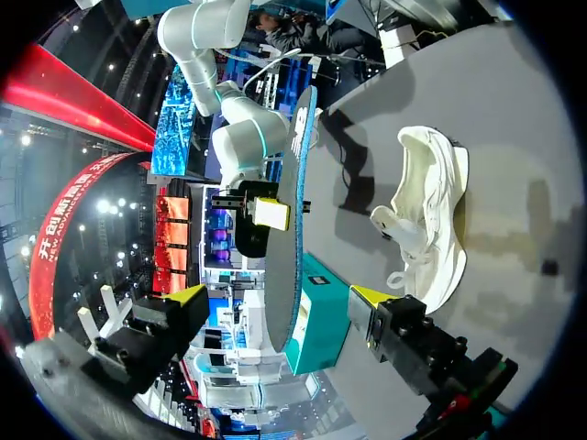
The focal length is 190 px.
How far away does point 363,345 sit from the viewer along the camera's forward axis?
39.7cm

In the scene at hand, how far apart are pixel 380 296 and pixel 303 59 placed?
3027 millimetres

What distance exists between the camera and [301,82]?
2.112 m

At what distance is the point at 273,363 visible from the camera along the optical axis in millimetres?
3908

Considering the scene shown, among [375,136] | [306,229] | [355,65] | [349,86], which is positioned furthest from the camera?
[349,86]

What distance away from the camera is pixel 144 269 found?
224.11 inches

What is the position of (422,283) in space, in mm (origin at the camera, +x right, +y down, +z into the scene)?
(199, 95, 223)

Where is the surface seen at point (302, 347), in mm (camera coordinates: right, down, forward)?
(41, 342, 434)

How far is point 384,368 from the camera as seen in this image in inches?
11.95

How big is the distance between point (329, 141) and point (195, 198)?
21.226 ft

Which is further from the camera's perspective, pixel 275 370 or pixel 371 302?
pixel 275 370

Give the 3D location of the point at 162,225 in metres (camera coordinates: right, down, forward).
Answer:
(-4.399, 0.237, 5.886)

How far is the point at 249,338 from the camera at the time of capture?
15.302ft

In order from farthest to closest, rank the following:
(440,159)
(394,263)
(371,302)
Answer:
(394,263), (440,159), (371,302)

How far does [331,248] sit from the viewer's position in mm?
622

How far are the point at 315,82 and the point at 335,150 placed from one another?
8.504ft

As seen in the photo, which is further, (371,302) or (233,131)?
(233,131)

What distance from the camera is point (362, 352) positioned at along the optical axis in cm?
39.0

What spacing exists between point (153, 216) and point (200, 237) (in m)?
1.956

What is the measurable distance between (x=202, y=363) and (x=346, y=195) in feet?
20.965

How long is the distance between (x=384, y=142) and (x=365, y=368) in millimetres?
574

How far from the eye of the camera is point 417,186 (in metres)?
0.256

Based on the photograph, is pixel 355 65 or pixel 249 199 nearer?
pixel 249 199
